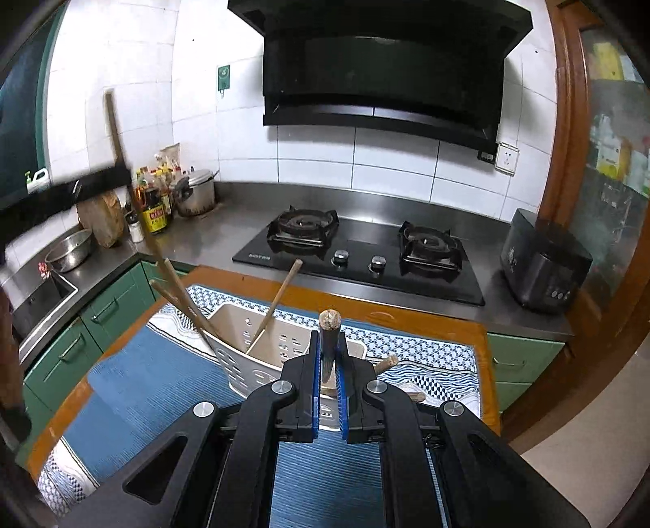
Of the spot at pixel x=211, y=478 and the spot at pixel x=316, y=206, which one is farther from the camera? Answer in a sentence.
Given the spot at pixel x=316, y=206 and the spot at pixel x=211, y=478, the farther one from the lens is the spot at pixel x=316, y=206.
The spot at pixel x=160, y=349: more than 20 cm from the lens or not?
yes
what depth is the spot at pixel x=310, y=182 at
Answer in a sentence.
Relative to the camera, the spot at pixel x=310, y=182 sits at a depth of 101.3 cm.
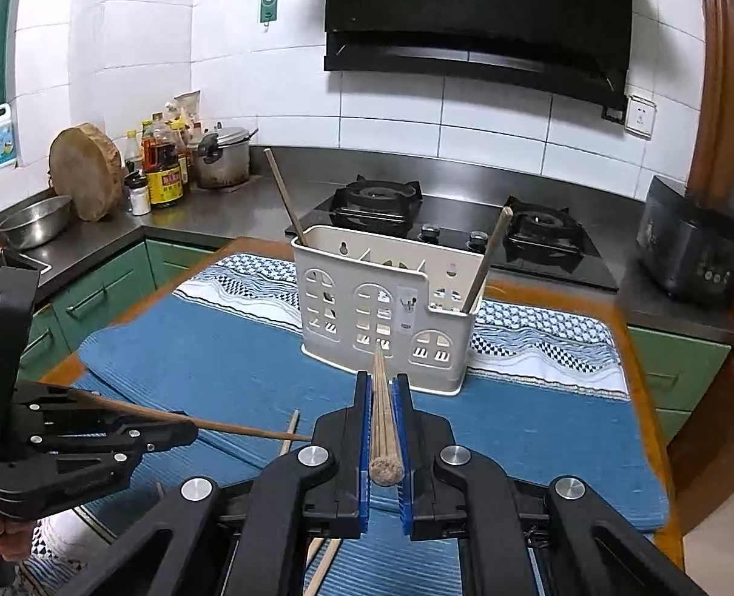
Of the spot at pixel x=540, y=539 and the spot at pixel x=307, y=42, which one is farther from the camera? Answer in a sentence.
Given the spot at pixel x=307, y=42 and the spot at pixel x=540, y=539, the farther one from the lens is the spot at pixel x=307, y=42.
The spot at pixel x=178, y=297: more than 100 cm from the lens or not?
no
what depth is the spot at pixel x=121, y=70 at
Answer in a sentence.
Relative to the camera, the spot at pixel x=121, y=70 sits at a depth of 85.8 cm.
